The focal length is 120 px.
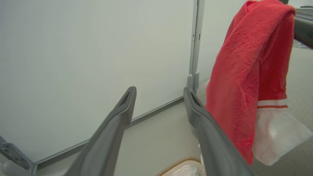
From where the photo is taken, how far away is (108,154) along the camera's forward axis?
5.6 cm

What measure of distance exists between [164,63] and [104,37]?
33.9 centimetres

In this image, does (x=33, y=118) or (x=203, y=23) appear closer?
(x=33, y=118)

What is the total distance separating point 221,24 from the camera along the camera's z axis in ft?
2.626

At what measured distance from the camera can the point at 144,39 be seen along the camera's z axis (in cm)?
56.0

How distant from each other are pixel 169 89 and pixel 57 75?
585mm

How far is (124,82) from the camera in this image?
594 millimetres

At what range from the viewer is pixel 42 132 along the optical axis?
0.471 m

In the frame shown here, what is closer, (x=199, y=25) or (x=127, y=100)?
(x=127, y=100)

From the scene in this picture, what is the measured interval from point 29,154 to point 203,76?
42.98 inches

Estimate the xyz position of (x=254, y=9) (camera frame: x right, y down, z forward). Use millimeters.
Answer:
(109, -83, 126)

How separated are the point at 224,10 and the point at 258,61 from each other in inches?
33.16

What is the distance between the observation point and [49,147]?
0.512 meters

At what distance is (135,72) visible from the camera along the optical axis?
0.604 metres

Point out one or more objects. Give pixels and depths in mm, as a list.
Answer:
- hanging red garment (244, 73): 143 mm

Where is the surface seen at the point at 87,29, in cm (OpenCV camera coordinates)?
(-25.3, -19.9, 42.2)

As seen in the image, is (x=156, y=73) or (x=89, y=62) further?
(x=156, y=73)

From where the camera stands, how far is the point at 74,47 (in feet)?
1.395
